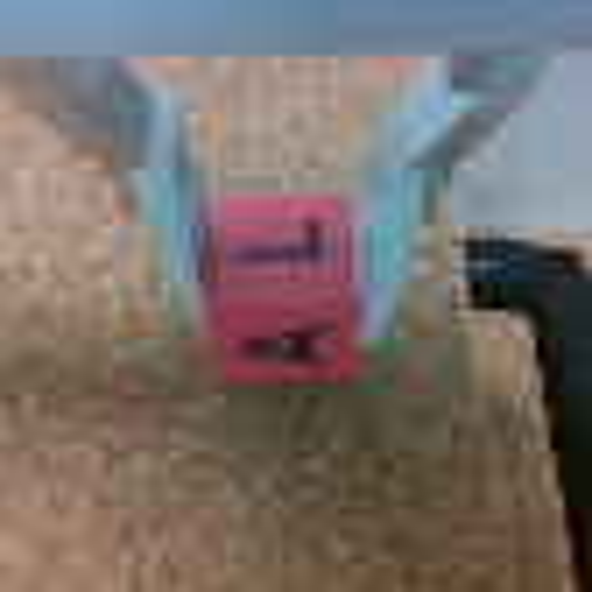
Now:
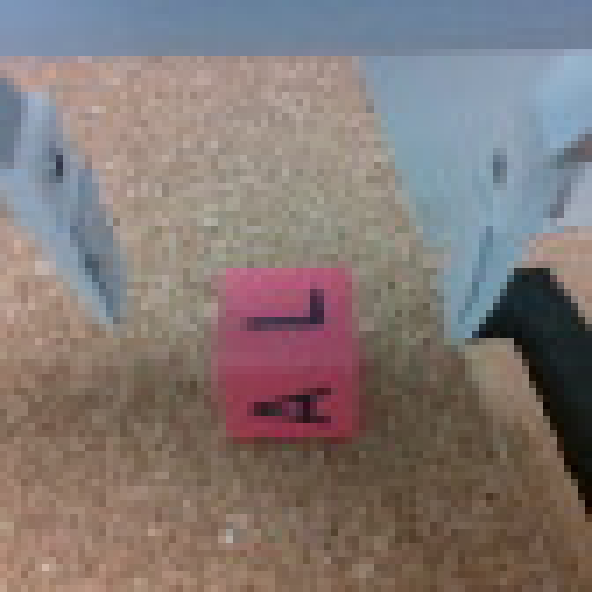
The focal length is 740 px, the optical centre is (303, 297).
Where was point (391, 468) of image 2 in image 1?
[366, 382]
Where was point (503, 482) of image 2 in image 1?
[470, 416]
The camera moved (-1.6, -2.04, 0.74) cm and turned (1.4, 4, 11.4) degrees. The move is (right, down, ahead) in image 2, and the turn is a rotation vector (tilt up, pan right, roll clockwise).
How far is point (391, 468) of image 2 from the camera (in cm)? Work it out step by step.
Match in image 1: (366, 382)
Lens distortion: small
Corrected for the turn = (366, 382) rotated by (-1.4, -4, -11.4) degrees = (332, 391)
Disparity in y = 391 − 468 = -77 px
Pixels from centre = 391 − 297 = 94 px
Depth = (focal length × move down − pixels from centre × move ahead) ÷ disparity = (740 × (-2.04) − 94 × 0.74) ÷ (-77) = (-1509.6 − 69.56) ÷ (-77) = -1579.16 ÷ (-77) = 20.5 cm
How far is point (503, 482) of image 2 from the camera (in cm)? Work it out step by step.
Match in image 1: (470, 416)
Lens distortion: small
Corrected for the turn = (470, 416) rotated by (-1.4, -4, -11.4) degrees = (439, 403)
Disparity in y = 403 − 482 = -79 px
Pixels from centre = 403 − 297 = 106 px
Depth = (focal length × move down − pixels from centre × move ahead) ÷ disparity = (740 × (-2.04) − 106 × 0.74) ÷ (-79) = (-1509.6 − 78.44) ÷ (-79) = -1588.04 ÷ (-79) = 20.1 cm
